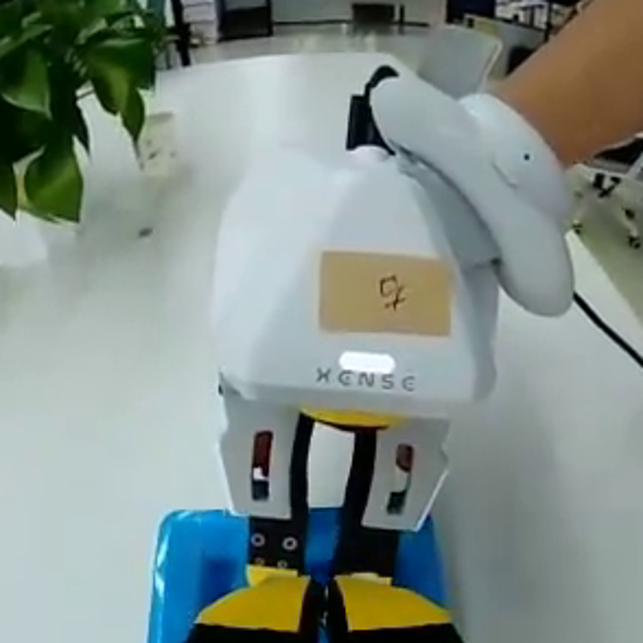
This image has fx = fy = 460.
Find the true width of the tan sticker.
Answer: 1.5 centimeters
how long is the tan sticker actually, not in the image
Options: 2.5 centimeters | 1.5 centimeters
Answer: 2.5 centimeters
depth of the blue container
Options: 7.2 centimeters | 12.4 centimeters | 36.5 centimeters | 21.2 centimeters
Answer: 21.2 centimeters
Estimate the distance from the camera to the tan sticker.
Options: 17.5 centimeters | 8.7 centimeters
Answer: 8.7 centimeters
